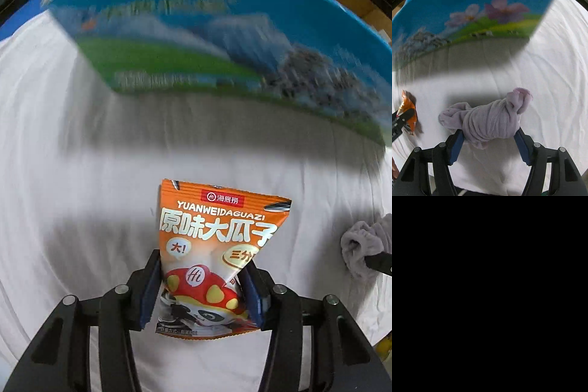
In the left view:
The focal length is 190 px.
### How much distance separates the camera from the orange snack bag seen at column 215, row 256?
86 millimetres

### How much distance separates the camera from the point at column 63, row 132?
132 millimetres

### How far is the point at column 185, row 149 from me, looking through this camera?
140 millimetres

